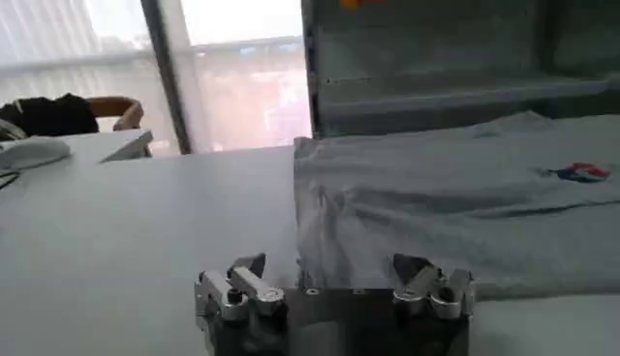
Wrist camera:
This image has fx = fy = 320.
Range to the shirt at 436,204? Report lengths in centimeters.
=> 30.0
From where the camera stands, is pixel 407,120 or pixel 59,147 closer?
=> pixel 59,147
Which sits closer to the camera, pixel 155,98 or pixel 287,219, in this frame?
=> pixel 287,219
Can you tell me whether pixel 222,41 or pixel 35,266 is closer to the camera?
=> pixel 35,266
